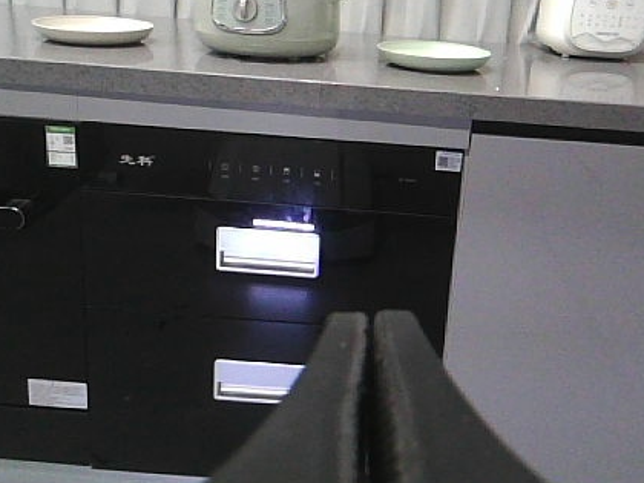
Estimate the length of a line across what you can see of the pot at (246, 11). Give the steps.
Physical size ≈ 23.5 cm
Endpoints: (194, 8), (338, 19)
Apparent size = √((338 − 194)² + (19 − 8)²) = 144 px
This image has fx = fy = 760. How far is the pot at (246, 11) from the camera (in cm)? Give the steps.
Distance = focal length × physical size ÷ apparent size = 760 × 23.5 ÷ 144 = 124.0 cm
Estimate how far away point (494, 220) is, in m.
1.168
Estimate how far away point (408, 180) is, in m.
1.160
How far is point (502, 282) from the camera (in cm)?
120.2
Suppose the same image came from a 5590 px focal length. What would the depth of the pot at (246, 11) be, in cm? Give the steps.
Distance = focal length × physical size ÷ apparent size = 5590 × 23.5 ÷ 144 = 912.3 cm
